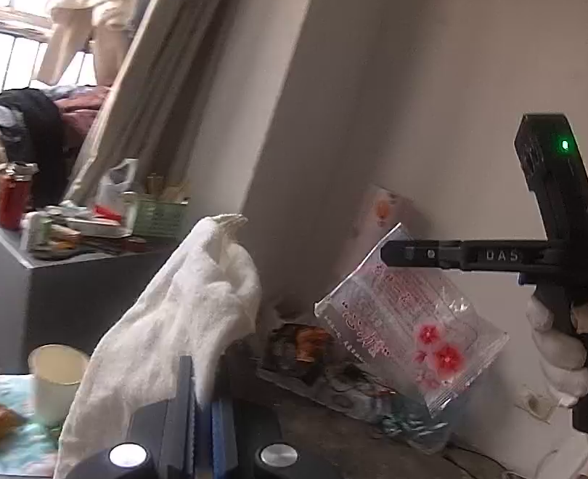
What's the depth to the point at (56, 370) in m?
Roughly 0.4 m.

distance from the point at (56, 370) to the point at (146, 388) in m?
Roughly 0.4 m.

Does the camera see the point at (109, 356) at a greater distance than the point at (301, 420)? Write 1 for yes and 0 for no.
0

